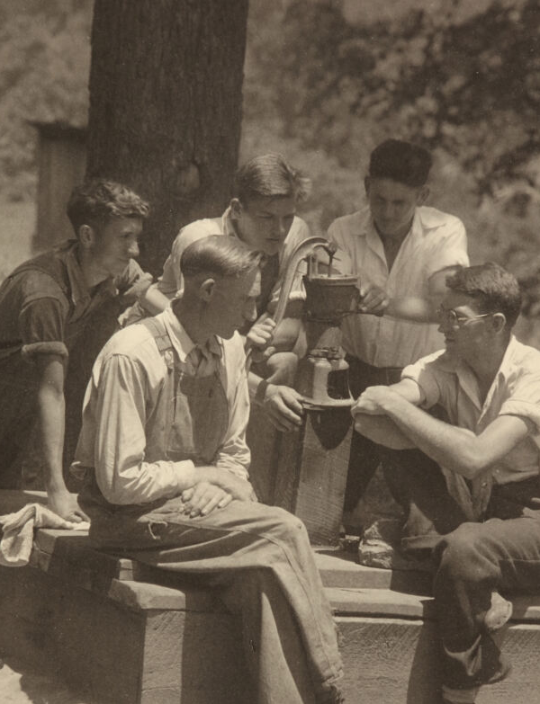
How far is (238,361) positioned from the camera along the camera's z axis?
4.78m

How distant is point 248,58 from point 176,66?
306 cm

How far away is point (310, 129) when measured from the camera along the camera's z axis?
9094mm

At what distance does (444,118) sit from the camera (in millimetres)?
8854

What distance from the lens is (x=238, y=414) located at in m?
4.79

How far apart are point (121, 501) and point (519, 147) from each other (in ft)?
17.1

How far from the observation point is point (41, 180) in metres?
9.37

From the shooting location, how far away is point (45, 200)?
9354 millimetres

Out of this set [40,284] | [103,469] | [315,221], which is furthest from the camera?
[315,221]

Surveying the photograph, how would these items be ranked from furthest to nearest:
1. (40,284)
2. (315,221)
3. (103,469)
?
(315,221) > (40,284) > (103,469)

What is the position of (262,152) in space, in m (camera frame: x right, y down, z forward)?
(-0.05, -1.38, 9.17)

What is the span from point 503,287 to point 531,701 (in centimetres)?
154

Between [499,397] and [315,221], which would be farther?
[315,221]

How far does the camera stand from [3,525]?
489 centimetres

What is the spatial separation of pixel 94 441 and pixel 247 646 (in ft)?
2.80

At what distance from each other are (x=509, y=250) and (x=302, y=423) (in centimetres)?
412

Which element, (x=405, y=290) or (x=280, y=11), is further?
(x=280, y=11)

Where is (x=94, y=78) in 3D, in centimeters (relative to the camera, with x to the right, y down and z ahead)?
(-84, -131, 634)

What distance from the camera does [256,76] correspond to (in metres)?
9.24

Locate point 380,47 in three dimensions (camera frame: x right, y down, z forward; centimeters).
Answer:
(75, -207, 899)

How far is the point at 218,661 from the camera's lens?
14.9 ft

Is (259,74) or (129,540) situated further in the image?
(259,74)

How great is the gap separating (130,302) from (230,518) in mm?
1701
